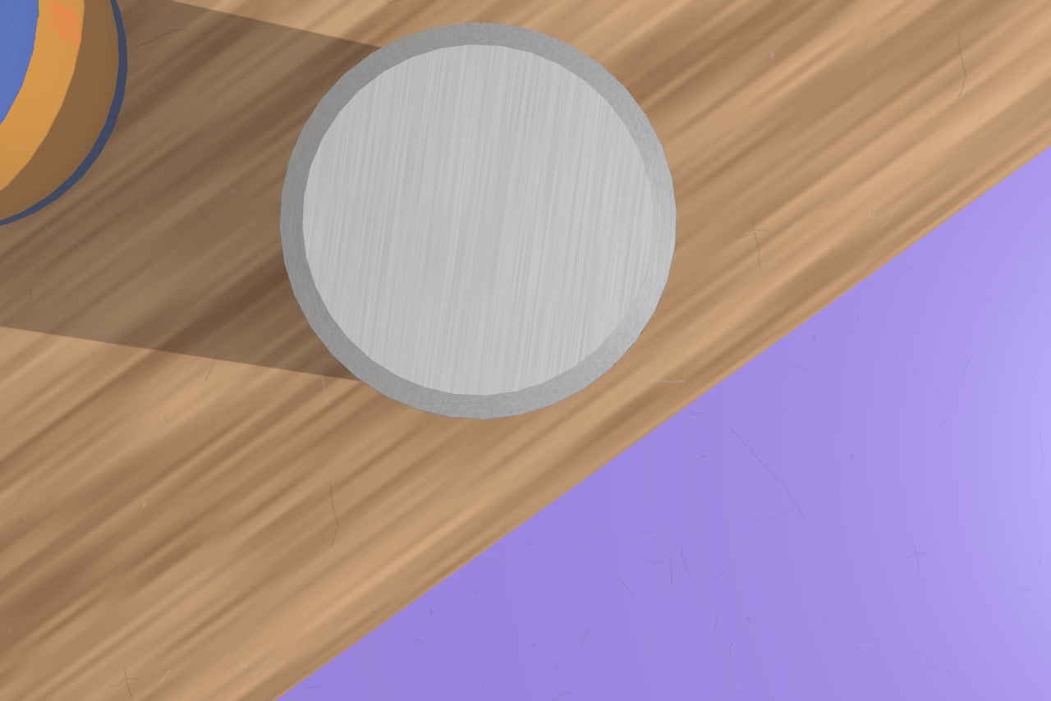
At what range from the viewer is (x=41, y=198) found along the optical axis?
2.040 feet

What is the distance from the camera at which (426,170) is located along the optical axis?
518mm

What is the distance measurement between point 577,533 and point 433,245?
1.032 meters

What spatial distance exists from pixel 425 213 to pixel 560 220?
2.2 cm

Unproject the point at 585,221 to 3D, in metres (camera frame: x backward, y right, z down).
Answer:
(-0.519, 0.010, -0.021)

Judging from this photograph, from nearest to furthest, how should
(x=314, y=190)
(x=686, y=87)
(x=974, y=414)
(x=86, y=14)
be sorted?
(x=314, y=190)
(x=86, y=14)
(x=686, y=87)
(x=974, y=414)

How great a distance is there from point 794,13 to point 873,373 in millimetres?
914

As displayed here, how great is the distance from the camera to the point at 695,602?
154.5cm

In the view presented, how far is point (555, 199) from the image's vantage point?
51.8 centimetres

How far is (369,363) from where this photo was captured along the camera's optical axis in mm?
519

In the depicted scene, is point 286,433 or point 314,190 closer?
point 314,190

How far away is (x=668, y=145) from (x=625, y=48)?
2.2 cm

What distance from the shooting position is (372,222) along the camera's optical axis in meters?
0.518

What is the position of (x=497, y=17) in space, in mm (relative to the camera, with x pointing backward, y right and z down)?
(-640, -6, -68)

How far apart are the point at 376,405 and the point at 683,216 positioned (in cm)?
7.4

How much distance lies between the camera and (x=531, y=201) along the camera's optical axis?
518mm

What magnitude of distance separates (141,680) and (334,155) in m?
0.165

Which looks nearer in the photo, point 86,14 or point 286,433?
point 86,14

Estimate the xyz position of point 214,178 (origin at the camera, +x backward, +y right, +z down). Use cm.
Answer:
(-64.0, -6.3, -3.5)

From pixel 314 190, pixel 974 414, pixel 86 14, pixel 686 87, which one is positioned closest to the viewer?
pixel 314 190

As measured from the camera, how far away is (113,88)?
62.2cm

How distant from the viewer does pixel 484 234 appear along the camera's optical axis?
0.518 metres

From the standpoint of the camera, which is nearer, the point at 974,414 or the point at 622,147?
the point at 622,147
